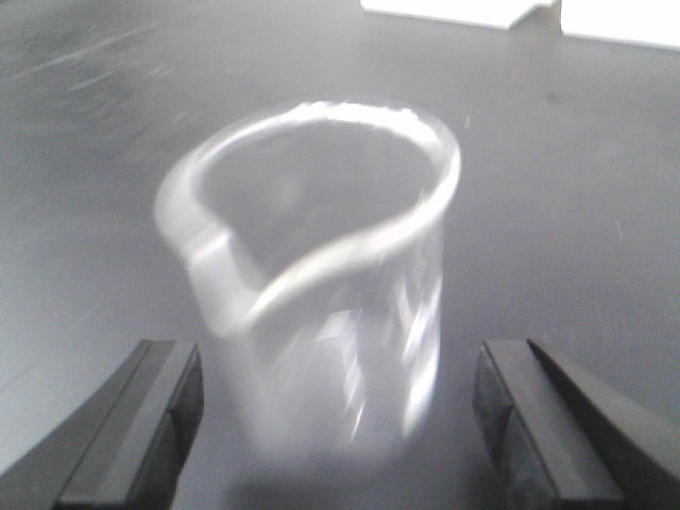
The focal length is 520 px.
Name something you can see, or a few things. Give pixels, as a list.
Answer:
- beaker (319, 286)

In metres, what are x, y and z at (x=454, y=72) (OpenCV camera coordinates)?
(0.074, -0.107, 0.342)

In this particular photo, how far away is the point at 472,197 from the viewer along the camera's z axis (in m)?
0.211

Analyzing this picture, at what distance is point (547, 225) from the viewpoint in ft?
0.655

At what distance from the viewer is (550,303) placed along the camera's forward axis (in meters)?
0.169

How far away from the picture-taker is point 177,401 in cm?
9.3

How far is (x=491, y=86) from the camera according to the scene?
1.048 ft

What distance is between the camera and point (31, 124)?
1.077 ft

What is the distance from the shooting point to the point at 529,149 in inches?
9.89

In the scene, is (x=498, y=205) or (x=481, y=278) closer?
(x=481, y=278)

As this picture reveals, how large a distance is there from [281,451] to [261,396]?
0.020 metres

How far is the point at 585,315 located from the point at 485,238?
41mm

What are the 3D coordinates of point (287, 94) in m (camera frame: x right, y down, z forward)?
(-0.033, -0.091, 0.335)

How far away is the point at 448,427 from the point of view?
136 mm

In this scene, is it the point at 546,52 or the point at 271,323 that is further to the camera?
the point at 546,52

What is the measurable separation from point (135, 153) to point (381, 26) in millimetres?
255

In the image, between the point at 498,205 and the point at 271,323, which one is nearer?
the point at 271,323

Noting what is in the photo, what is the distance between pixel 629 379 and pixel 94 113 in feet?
1.051
